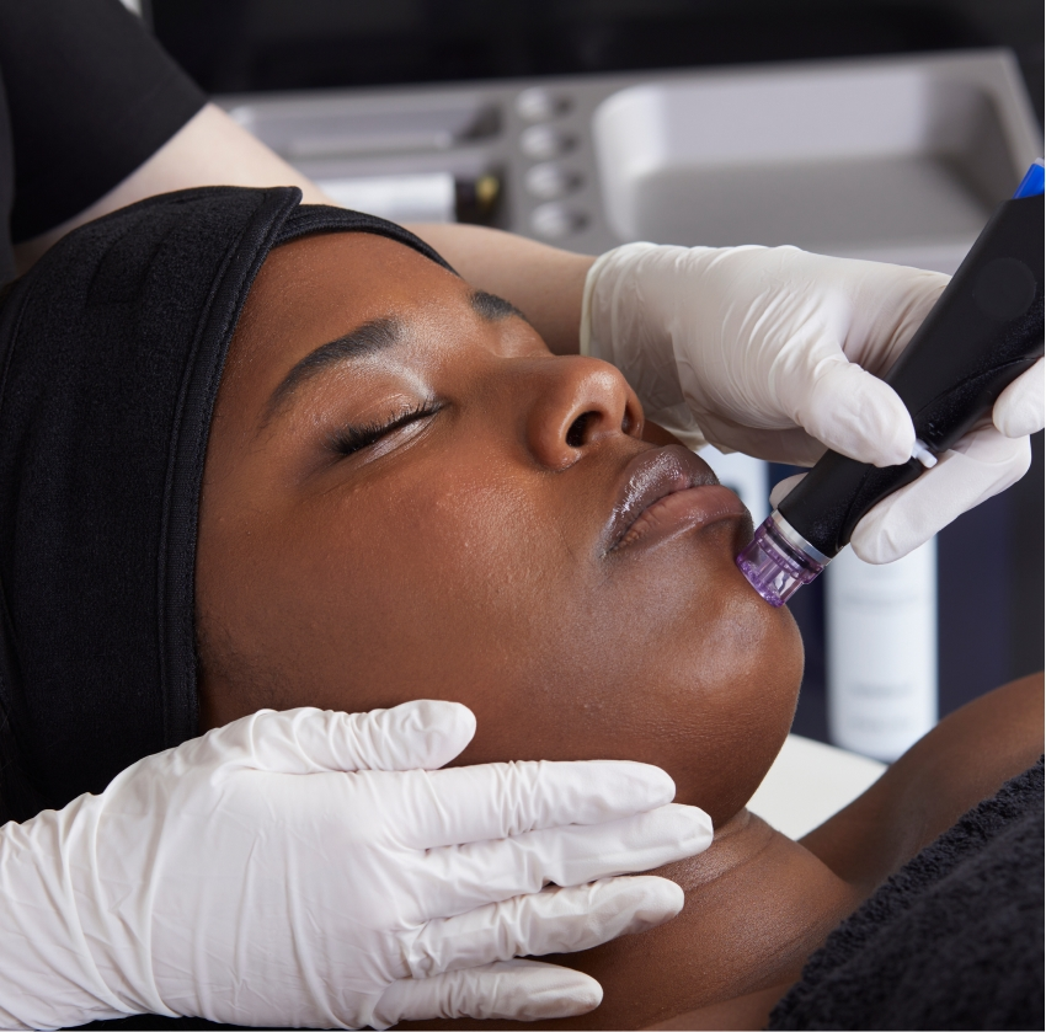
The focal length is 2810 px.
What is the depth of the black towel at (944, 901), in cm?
67.1
